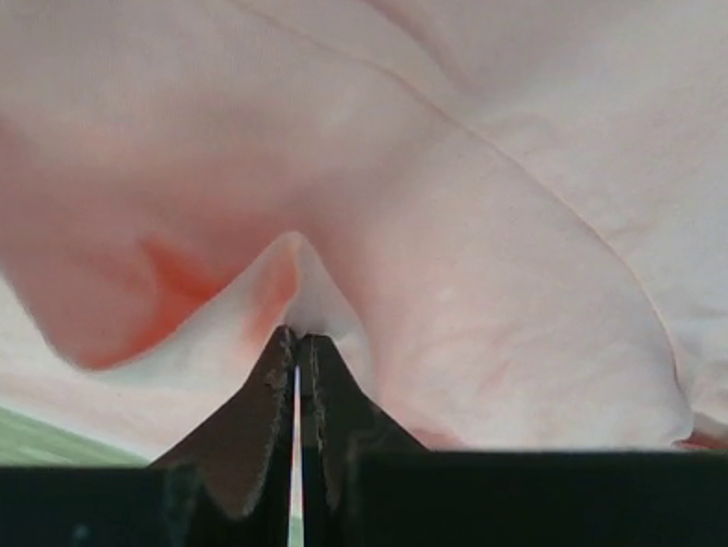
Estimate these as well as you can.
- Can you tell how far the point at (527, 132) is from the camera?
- ~0.154 m
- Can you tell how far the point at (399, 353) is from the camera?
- ~0.199 m
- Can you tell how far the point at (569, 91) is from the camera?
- ~0.147 m
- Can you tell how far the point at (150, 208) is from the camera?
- ~0.164 m
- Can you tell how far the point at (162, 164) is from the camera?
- ~0.156 m
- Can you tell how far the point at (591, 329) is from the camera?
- ~0.190 m
